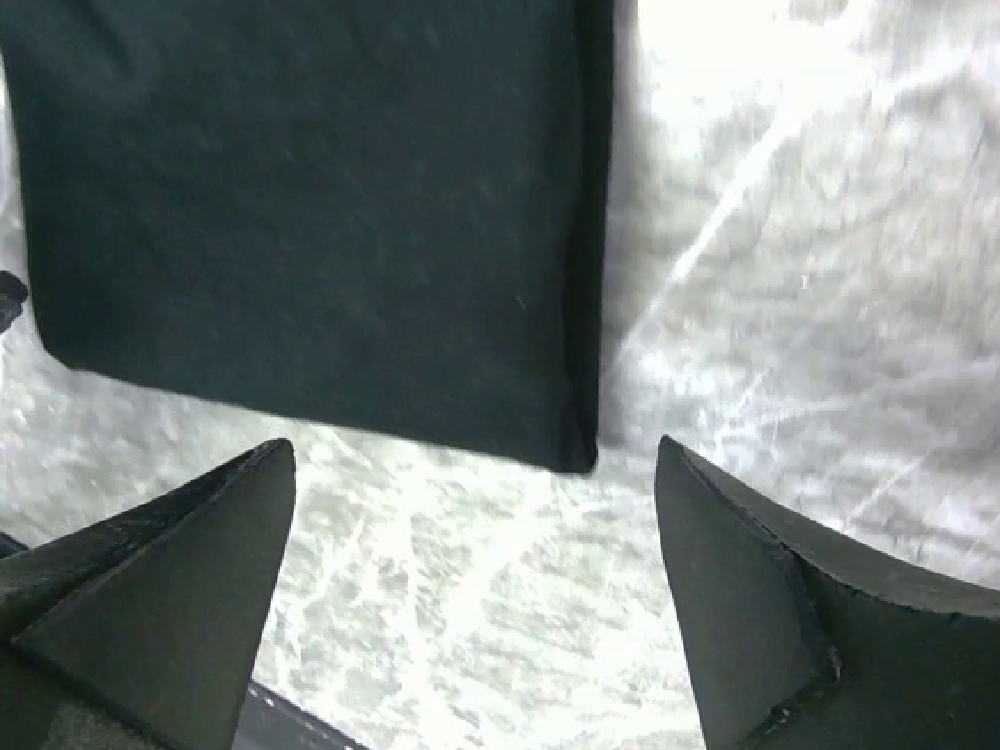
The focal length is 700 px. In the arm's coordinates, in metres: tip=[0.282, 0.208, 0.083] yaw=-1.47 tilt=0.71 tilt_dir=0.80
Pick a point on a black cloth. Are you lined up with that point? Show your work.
Black cloth: pixel (314, 169)
Where the gripper would land if lowered vertically: (566, 383)
Gap right in the image ≈ -0.082 m
Gap up in the image ≈ 0.054 m
Image right, in the arm's axes = (cos(yaw), sin(yaw)) = (cos(-1.47), sin(-1.47)) = (0.101, -0.995)
Image up, in the arm's axes = (-sin(yaw), cos(yaw)) = (0.995, 0.101)
Move = gap right × image right + gap up × image up = -0.082 × (0.101, -0.995) + 0.054 × (0.995, 0.101) = (0.045, 0.087) m
New position = tip + move = (0.282, 0.208) + (0.045, 0.087) = (0.327, 0.295) m
Length of the move = √(0.045² + 0.087²) = 0.098 m
Lined up (within 0.02 m)? 0.098 ≥ 0.02, so no
